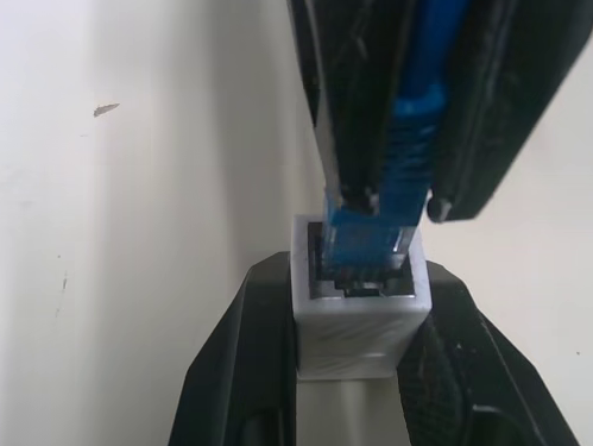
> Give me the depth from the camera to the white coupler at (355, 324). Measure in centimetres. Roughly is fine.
Around 7 centimetres.
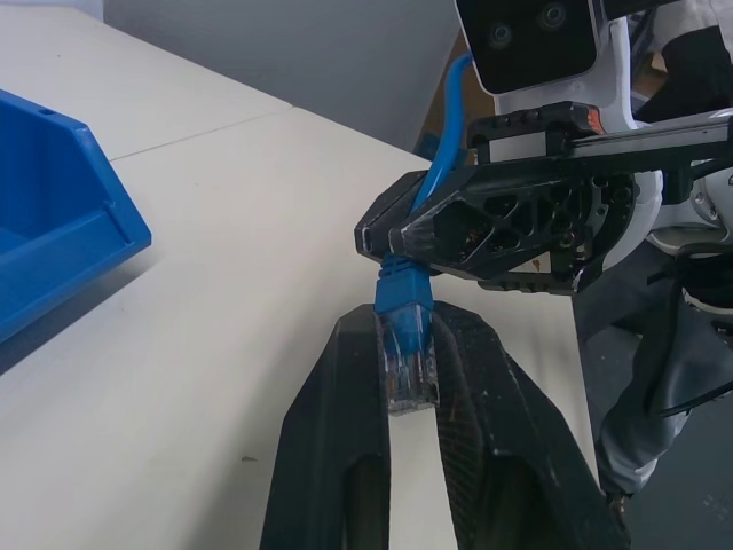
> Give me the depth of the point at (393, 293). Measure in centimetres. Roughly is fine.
Around 10 centimetres.
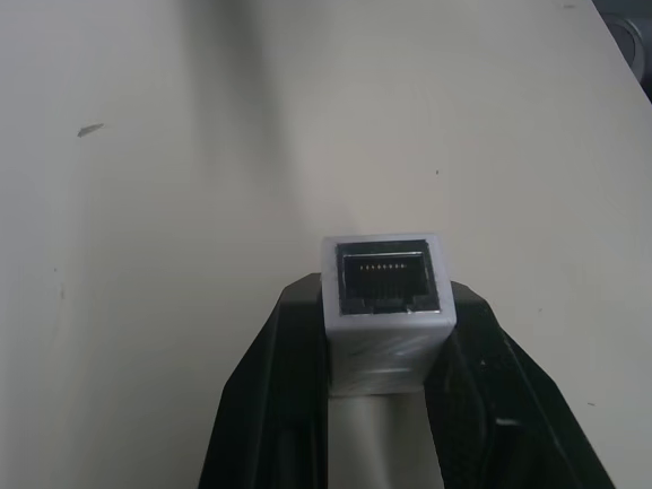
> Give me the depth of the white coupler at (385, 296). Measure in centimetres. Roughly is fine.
Around 7 centimetres.
